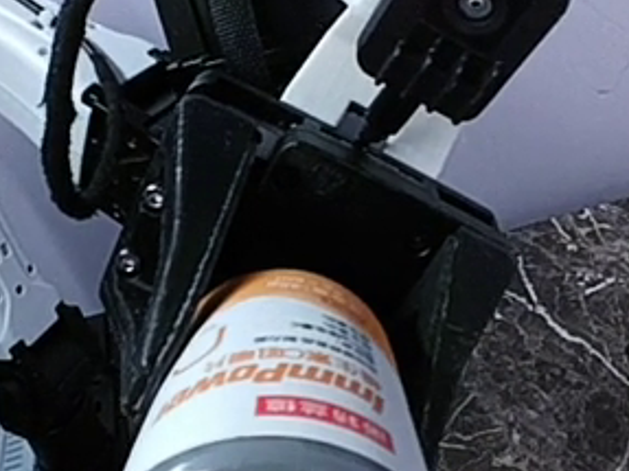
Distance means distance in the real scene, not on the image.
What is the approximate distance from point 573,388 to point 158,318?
0.502 meters

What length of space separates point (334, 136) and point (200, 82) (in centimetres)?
4.1

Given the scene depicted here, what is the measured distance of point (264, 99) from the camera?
210 mm

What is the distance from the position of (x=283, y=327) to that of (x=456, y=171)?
0.699 metres

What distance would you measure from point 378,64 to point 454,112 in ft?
0.074

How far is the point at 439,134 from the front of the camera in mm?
217

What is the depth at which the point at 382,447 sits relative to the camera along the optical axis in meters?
0.096

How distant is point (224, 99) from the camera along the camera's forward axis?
20.8 cm

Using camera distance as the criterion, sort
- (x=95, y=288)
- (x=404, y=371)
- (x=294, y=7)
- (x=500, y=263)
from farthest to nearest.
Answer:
(x=95, y=288)
(x=294, y=7)
(x=500, y=263)
(x=404, y=371)

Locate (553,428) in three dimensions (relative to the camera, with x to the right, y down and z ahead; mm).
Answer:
(183, 146, 542)

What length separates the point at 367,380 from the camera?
0.117 m

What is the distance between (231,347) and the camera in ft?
0.401

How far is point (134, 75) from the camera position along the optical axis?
32.2 centimetres

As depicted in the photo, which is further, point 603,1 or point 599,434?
point 603,1

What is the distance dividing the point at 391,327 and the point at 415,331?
17mm

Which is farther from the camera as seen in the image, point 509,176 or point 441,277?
point 509,176

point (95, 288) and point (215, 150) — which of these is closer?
point (215, 150)

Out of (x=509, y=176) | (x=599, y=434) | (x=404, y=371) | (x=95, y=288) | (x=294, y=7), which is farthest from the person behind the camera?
(x=509, y=176)

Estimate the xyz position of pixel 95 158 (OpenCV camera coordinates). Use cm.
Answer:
(-9.4, -3.4, 31.3)

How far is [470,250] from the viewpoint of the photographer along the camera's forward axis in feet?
0.639

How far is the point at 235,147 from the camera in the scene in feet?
0.591

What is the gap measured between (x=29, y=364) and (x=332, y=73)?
14.42 inches

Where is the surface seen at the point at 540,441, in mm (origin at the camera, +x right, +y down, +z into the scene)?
(170, 154, 534)
